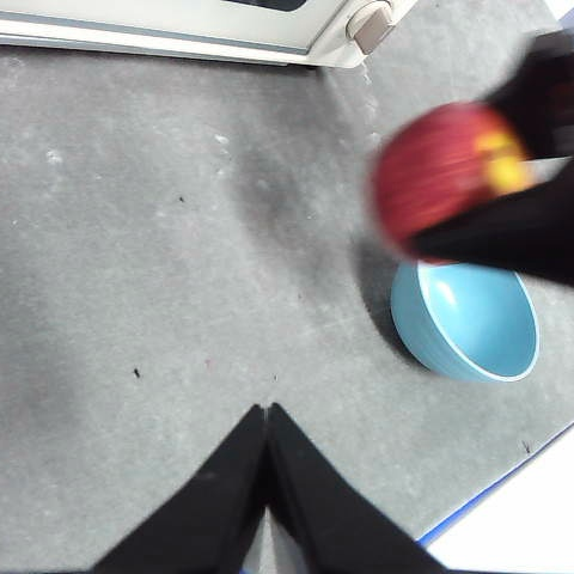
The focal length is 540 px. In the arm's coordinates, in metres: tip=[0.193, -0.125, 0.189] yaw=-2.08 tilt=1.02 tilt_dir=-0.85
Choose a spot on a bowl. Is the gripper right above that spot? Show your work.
Bowl: at (464, 317)
Where the gripper would land: (92, 532)
Offset right in the image ≈ 0.271 m
Offset up in the image ≈ 0.179 m
Image right, in the arm's axes = (cos(yaw), sin(yaw)) = (cos(-2.08), sin(-2.08)) = (-0.487, -0.873)
Image up, in the arm's axes = (-sin(yaw), cos(yaw)) = (0.873, -0.487)
Move = offset right * image right + offset up * image up = 0.271 * (-0.487, -0.873) + 0.179 * (0.873, -0.487) = (0.024, -0.324) m
Target = tip + move = (0.193, -0.125) + (0.024, -0.324) = (0.217, -0.449) m
Distance to move = sqrt(0.024^2 + (-0.324)^2) = 0.325 m
Lined up (within 0.02 m)? 0.325 >= 0.02, so no
